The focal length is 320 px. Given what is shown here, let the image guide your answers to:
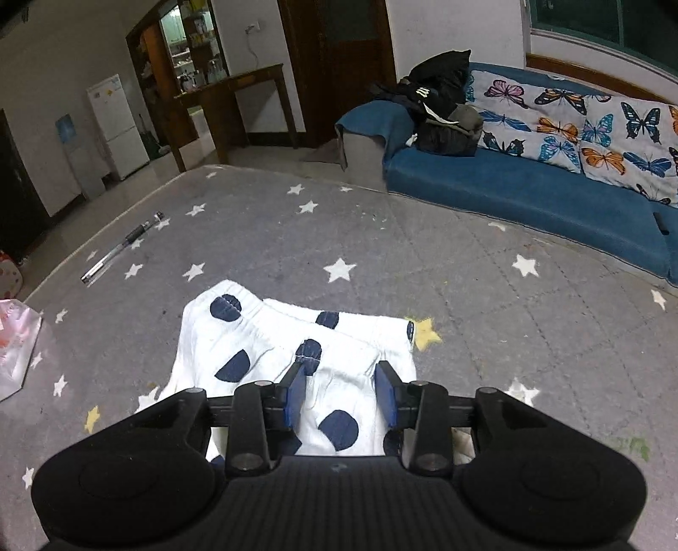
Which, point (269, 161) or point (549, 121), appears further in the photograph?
point (269, 161)

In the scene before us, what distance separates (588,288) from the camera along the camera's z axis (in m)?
0.179

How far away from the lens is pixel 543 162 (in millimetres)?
1027

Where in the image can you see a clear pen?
(119, 248)

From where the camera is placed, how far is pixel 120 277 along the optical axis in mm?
286

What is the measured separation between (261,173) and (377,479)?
16.55 inches

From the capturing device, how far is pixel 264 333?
16.1 centimetres

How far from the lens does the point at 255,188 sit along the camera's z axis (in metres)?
0.369

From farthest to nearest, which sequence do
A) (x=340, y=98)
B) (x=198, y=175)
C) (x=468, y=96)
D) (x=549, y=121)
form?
(x=340, y=98) → (x=468, y=96) → (x=549, y=121) → (x=198, y=175)

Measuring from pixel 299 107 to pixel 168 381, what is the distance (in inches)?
100.66

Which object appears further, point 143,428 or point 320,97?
point 320,97

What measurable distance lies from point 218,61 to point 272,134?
97.2cm

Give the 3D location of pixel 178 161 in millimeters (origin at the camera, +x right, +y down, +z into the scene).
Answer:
(-1433, -1178, 2382)

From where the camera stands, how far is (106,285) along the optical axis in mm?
283

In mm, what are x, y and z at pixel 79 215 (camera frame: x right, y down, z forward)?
(-3269, -971, 2879)

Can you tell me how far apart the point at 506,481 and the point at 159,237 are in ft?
1.273

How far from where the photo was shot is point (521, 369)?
15.2cm

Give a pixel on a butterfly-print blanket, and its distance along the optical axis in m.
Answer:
(558, 130), 1.003 m

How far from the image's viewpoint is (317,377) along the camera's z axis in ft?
0.468
